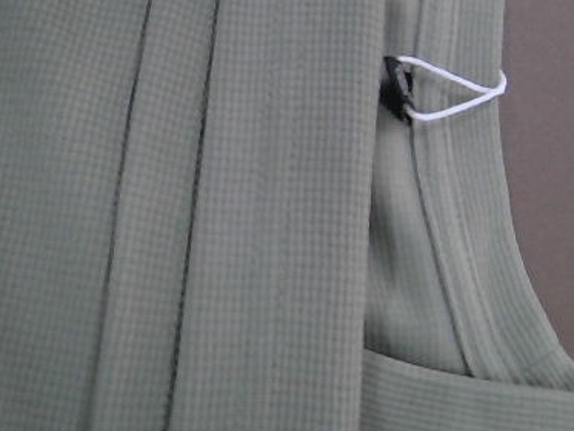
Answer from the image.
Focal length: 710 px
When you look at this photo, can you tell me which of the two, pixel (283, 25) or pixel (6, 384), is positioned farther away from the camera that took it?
Pixel (283, 25)
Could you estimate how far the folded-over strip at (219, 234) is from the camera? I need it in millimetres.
Roughly 165 mm
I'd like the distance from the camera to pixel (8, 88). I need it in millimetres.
Roughly 161 mm
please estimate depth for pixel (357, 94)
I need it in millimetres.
Roughly 180 mm
